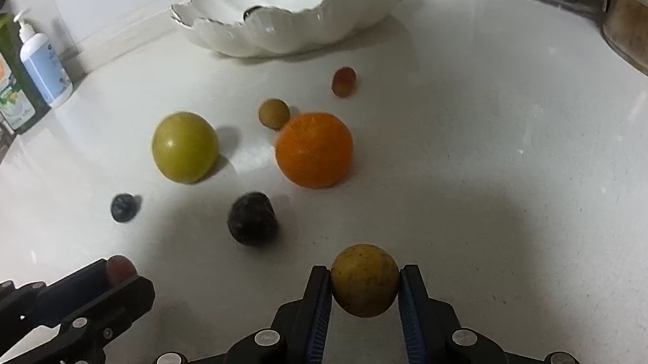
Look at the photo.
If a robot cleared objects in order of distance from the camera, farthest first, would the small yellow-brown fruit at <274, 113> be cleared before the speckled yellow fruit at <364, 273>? Yes
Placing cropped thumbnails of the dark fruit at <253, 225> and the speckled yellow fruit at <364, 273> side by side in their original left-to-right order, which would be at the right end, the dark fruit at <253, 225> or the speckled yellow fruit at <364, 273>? The speckled yellow fruit
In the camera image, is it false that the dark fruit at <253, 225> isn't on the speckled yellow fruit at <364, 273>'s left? Yes
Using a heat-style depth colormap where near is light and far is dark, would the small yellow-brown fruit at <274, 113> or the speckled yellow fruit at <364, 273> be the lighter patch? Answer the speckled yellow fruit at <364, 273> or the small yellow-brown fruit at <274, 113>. The speckled yellow fruit
